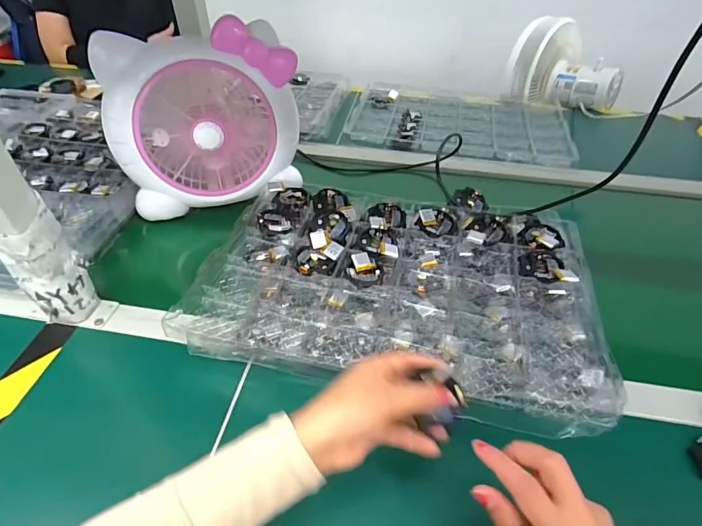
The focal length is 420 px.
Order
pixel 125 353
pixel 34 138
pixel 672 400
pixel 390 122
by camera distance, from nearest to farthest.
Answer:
1. pixel 672 400
2. pixel 125 353
3. pixel 34 138
4. pixel 390 122

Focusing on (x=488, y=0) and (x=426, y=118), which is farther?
(x=488, y=0)

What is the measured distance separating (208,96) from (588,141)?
0.880 meters

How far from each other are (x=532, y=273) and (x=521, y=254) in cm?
2.9

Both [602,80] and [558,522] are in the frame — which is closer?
[558,522]

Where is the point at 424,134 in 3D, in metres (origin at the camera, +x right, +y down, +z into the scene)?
(0.149, -0.261, 0.851)

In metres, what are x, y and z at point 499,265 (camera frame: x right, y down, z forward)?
(0.187, 0.003, 0.532)

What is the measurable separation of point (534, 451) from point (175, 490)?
0.787 ft

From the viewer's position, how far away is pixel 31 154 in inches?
27.41

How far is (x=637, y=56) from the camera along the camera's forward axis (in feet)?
3.581

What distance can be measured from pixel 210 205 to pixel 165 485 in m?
0.450

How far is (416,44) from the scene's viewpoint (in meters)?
1.933

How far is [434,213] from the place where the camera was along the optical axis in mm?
582

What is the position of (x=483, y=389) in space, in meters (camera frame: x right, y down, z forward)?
(0.123, 0.118, 0.391)

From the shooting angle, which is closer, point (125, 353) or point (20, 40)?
point (125, 353)

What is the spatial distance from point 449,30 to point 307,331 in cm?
178.8

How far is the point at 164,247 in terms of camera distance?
2.254 feet

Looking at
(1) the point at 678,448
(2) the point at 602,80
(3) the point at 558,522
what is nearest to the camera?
(3) the point at 558,522

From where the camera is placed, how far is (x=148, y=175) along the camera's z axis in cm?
60.2

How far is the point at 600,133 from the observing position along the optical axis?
98.1cm

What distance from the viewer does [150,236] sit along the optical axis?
2.184ft

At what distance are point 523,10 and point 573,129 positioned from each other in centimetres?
75.7

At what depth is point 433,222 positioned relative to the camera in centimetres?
57.5
